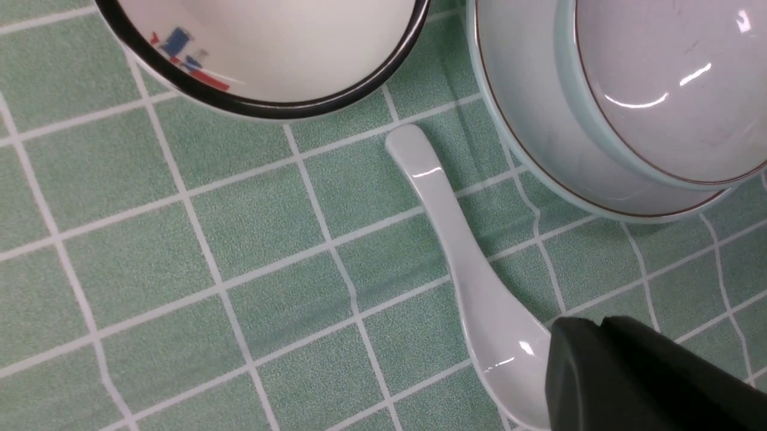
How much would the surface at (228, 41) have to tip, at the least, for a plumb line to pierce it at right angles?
Approx. 23 deg.
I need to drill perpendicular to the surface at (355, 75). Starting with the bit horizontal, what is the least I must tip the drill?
Approx. 33 deg.
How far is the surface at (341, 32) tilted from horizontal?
Approx. 47 deg.
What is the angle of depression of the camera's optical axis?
Approx. 74 deg.
